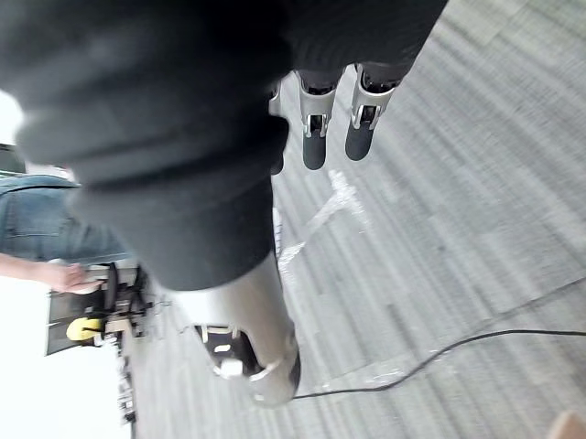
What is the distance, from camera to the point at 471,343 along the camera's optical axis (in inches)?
23.06

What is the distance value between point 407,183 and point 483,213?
0.644ft

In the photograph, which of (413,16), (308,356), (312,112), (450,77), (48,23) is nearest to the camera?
(48,23)

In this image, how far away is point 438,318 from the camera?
644mm

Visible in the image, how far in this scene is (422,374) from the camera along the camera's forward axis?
0.67 m

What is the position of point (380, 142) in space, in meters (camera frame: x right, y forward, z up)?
(0.278, 0.804, 0.258)

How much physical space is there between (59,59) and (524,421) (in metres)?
0.77

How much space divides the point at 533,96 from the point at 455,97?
0.15 metres

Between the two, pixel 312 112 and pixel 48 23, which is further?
pixel 312 112

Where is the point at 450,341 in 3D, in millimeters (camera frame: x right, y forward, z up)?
(371, 619, -250)

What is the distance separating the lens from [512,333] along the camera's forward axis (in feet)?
1.73

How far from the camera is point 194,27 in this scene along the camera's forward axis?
0.04 metres

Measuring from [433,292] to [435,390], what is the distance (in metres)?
0.23

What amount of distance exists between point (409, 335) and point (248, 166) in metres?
0.77

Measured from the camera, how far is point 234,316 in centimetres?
6.8

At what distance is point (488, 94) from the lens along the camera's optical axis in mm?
587

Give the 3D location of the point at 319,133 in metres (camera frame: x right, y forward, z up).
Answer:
(0.021, 0.167, 0.059)

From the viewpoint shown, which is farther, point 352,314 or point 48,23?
point 352,314

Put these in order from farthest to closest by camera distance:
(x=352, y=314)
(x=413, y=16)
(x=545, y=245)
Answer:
1. (x=352, y=314)
2. (x=545, y=245)
3. (x=413, y=16)

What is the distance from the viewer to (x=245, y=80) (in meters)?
0.05

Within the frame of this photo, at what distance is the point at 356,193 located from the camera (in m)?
0.87

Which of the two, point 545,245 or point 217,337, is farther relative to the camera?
point 545,245

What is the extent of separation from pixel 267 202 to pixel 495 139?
2.294ft
